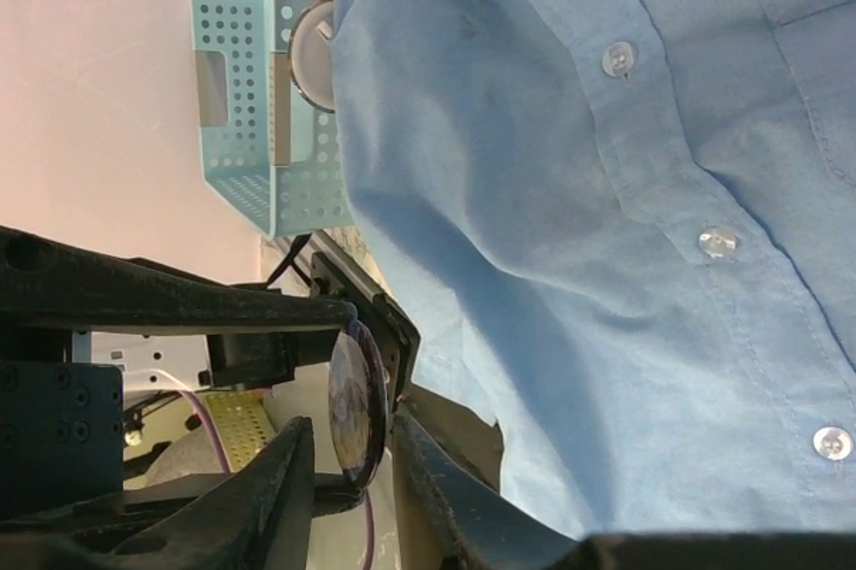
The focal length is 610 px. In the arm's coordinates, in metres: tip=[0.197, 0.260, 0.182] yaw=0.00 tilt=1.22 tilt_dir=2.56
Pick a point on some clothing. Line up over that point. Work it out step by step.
Clothing: pixel (652, 220)
Spot straight below the gripper: (777, 337)
Error right in the picture ≈ -0.032 m
Error up in the picture ≈ 0.038 m
Picture right, in the arm's axes = (cos(yaw), sin(yaw)) = (cos(0.00), sin(0.00)) = (1.000, 0.000)
Picture up, in the arm's axes = (-sin(yaw), cos(yaw)) = (0.000, 1.000)
Move = error right × picture right + error up × picture up = -0.032 × (1.000, 0.000) + 0.038 × (0.000, 1.000) = (-0.032, 0.038) m
Goal = tip + move = (0.197, 0.260) + (-0.032, 0.038) = (0.165, 0.298) m
Distance to move = √((-0.032)² + 0.038²) = 0.050 m
Lined up already (within 0.02 m)? 0.050 ≥ 0.02, so no
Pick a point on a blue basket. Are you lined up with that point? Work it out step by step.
Blue basket: pixel (289, 192)
Spot straight below the gripper: (777, 337)
Error right in the picture ≈ -0.359 m
Error up in the picture ≈ 0.025 m
Picture right, in the arm's axes = (cos(yaw), sin(yaw)) = (cos(0.00), sin(0.00)) = (1.000, 0.000)
Picture up, in the arm's axes = (-sin(yaw), cos(yaw)) = (0.000, 1.000)
Move = error right × picture right + error up × picture up = -0.359 × (1.000, 0.000) + 0.025 × (0.000, 1.000) = (-0.359, 0.025) m
Goal = tip + move = (0.197, 0.260) + (-0.359, 0.025) = (-0.162, 0.285) m
Distance to move = √((-0.359)² + 0.025²) = 0.360 m
Lined up (within 0.02 m)? 0.360 ≥ 0.02, so no
